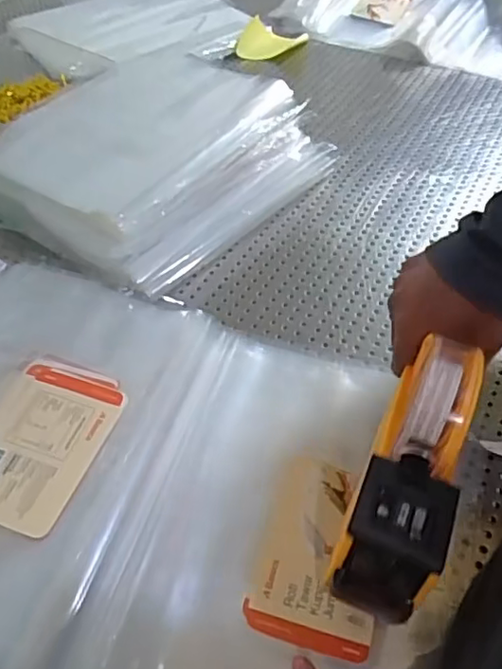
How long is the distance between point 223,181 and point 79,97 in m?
0.23

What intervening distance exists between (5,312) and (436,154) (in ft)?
1.88

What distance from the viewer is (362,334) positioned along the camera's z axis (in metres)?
0.58

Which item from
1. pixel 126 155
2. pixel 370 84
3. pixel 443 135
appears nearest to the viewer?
pixel 126 155

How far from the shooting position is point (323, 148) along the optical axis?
0.71 metres

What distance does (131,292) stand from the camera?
569mm

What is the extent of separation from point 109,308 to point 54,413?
11.2cm

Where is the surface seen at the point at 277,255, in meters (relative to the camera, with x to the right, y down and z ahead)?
(0.028, -0.086, 0.643)

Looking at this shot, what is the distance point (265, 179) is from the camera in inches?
25.85

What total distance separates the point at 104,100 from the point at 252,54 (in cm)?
35.3

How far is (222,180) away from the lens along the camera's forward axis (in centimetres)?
62.2

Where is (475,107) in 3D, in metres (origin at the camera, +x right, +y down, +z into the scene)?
(0.332, -0.336, 0.862)

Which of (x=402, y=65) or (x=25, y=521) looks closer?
(x=25, y=521)

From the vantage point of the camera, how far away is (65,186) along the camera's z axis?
0.58 meters

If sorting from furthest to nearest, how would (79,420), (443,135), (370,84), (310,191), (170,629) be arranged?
(370,84), (443,135), (310,191), (79,420), (170,629)

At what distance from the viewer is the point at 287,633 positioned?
416mm

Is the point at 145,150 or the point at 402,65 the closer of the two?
the point at 145,150

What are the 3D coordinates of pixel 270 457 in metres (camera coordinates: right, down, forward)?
(0.016, 0.098, 0.489)

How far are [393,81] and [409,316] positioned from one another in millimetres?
646

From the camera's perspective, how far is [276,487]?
0.48 m

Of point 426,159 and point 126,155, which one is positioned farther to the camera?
point 426,159

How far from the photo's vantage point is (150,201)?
0.57m

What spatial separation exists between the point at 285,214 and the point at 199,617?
431 mm
